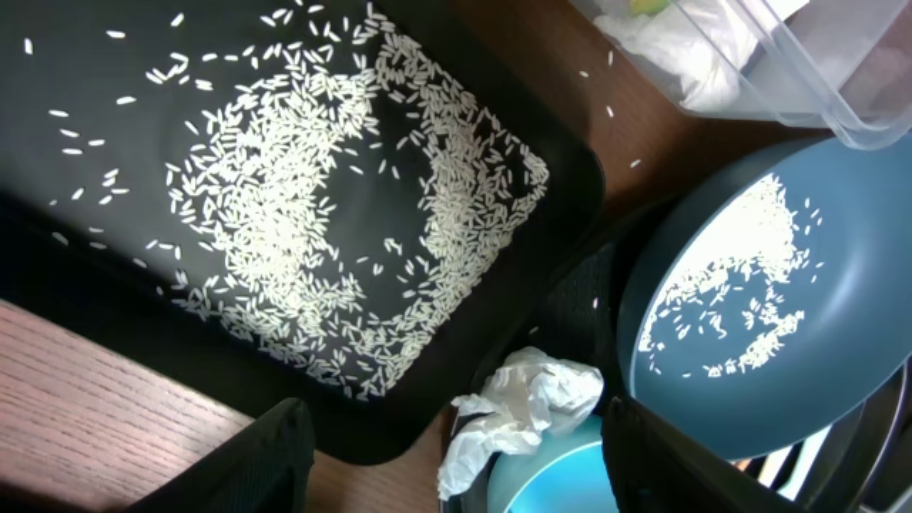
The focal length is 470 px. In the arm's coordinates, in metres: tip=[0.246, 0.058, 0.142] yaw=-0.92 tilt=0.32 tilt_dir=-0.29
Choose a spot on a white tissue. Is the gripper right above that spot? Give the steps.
White tissue: at (543, 391)
Spot straight below the gripper: (381, 250)
Error right in the picture ≈ 0.078 m
Error up in the picture ≈ -0.072 m
Picture right, in the arm's axes = (cos(yaw), sin(yaw)) = (cos(-0.92), sin(-0.92)) = (0.606, -0.796)
Picture up, in the arm's axes = (-sin(yaw), cos(yaw)) = (0.796, 0.606)
Move = error right · picture right + error up · picture up = 0.078 · (0.606, -0.796) + (-0.072) · (0.796, 0.606) = (-0.010, -0.106) m
New position = tip + move = (0.246, 0.058) + (-0.010, -0.106) = (0.236, -0.048) m
Length of the move = √((-0.010)² + (-0.106)²) = 0.106 m
Lined up (within 0.02 m)? 0.106 ≥ 0.02, so no
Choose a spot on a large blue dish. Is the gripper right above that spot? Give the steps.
Large blue dish: at (748, 412)
Spot straight below the gripper: (381, 250)
Error right in the picture ≈ 0.232 m
Error up in the picture ≈ -0.118 m
Picture right, in the arm's axes = (cos(yaw), sin(yaw)) = (cos(-0.92), sin(-0.92)) = (0.606, -0.796)
Picture up, in the arm's axes = (-sin(yaw), cos(yaw)) = (0.796, 0.606)
Move = error right · picture right + error up · picture up = 0.232 · (0.606, -0.796) + (-0.118) · (0.796, 0.606) = (0.047, -0.256) m
New position = tip + move = (0.246, 0.058) + (0.047, -0.256) = (0.293, -0.198) m
Length of the move = √(0.047² + (-0.256)²) = 0.260 m
Lined up (within 0.02 m)? 0.260 ≥ 0.02, so no
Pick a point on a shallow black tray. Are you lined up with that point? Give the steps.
Shallow black tray: at (83, 289)
Spot straight below the gripper: (381, 250)
Error right in the picture ≈ -0.127 m
Error up in the picture ≈ -0.007 m
Picture right, in the arm's axes = (cos(yaw), sin(yaw)) = (cos(-0.92), sin(-0.92)) = (0.606, -0.796)
Picture up, in the arm's axes = (-sin(yaw), cos(yaw)) = (0.796, 0.606)
Move = error right · picture right + error up · picture up = -0.127 · (0.606, -0.796) + (-0.007) · (0.796, 0.606) = (-0.083, 0.097) m
New position = tip + move = (0.246, 0.058) + (-0.083, 0.097) = (0.163, 0.155) m
Length of the move = √((-0.083)² + 0.097²) = 0.128 m
Lined up (within 0.02 m)? 0.128 ≥ 0.02, so no
